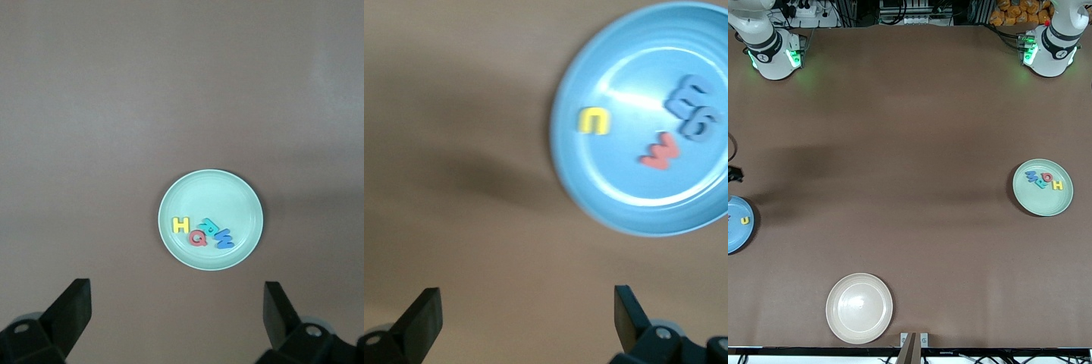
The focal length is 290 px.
**What depth would a depth sensor at the camera report for the green plate at (213, 193) in centimeters? Reply in plain English.**
Depth: 57.0 cm.

**What's the depth of the point at (117, 200) in this frame in centimeters? Reply in plain English.**
The camera is 59.1 cm from the point at (117, 200).

**If you measured straight from the point at (137, 33) to the green plate at (213, 193) with a ruler, what would you get in centimeters? Reply in plain English.**
I'd say 32.9 cm.

**Report the depth value at the point at (209, 98). Use centimeters. Reply in plain English.**
It's 54.8 cm away.

**Please estimate how far the point at (94, 120) lies from the point at (292, 243). Use centimeters. Reply in plain English.**
Close to 45.5 cm.

**How far apart are the point at (209, 98) and the point at (117, 200) in real space, point to point in centimeters? Reply in plain English.**
Straight line: 26.6 cm.

